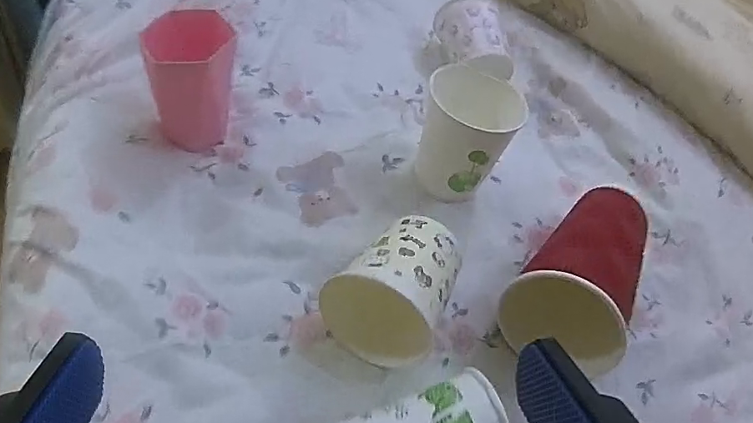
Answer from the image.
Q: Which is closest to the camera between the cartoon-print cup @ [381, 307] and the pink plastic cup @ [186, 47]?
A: the cartoon-print cup
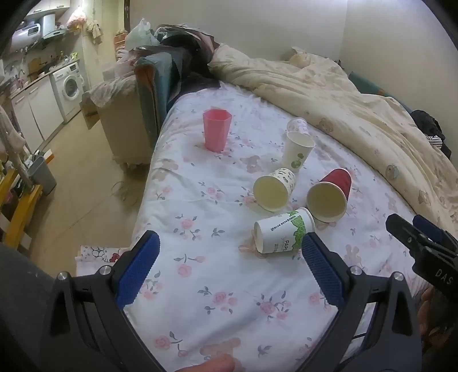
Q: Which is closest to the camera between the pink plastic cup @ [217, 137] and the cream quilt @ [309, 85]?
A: the pink plastic cup
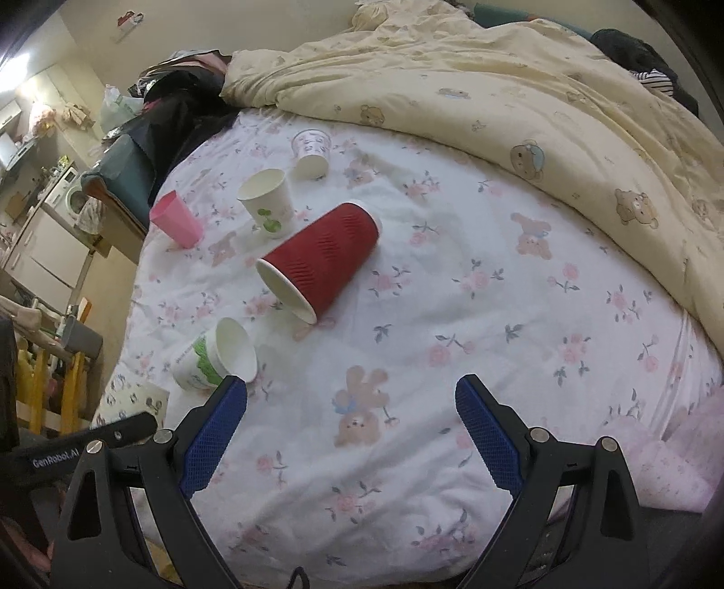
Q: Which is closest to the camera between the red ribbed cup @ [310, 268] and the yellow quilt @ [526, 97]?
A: the red ribbed cup
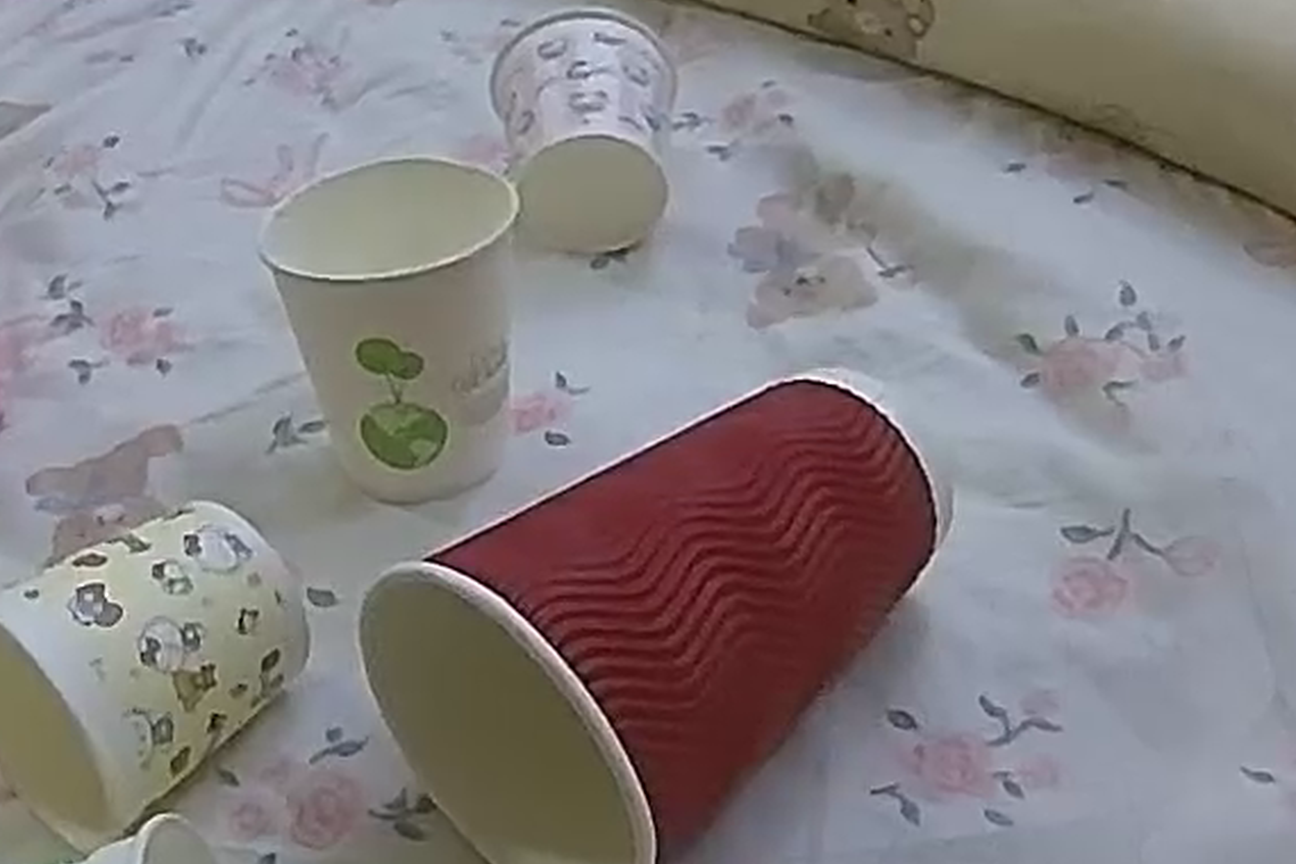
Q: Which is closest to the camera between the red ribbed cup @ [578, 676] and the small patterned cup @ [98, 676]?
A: the red ribbed cup
